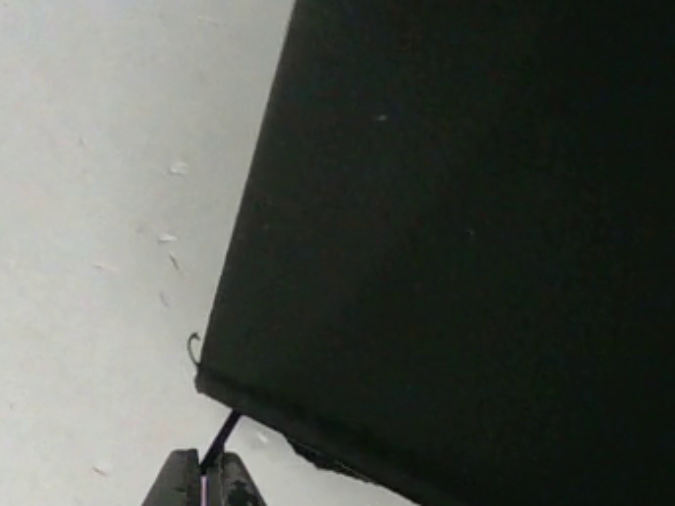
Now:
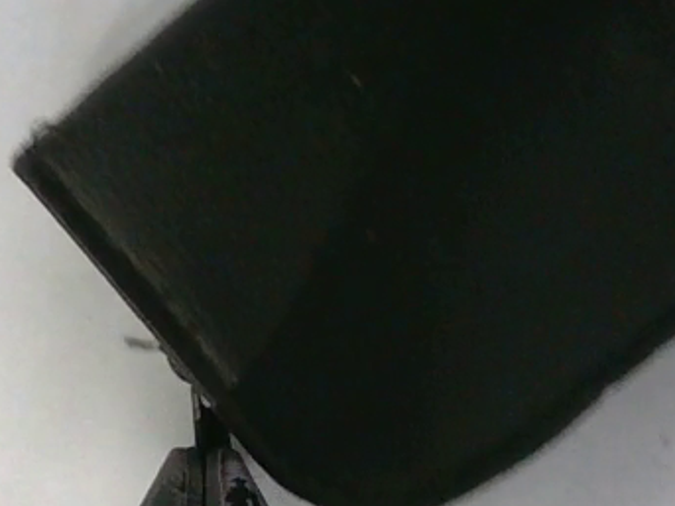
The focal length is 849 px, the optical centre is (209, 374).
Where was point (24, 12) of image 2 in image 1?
out of view
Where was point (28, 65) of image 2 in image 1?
out of view
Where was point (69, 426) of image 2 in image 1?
out of view
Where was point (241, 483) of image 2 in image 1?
on the gripper
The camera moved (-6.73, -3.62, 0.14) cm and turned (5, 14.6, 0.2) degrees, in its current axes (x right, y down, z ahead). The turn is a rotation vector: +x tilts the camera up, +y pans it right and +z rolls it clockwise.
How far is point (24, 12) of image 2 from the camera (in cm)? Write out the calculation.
In image 1: out of view, so can't triangulate
Estimated depth ≈ 15.9 cm
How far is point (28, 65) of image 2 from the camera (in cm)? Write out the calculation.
In image 1: out of view, so can't triangulate
Estimated depth ≈ 15.8 cm
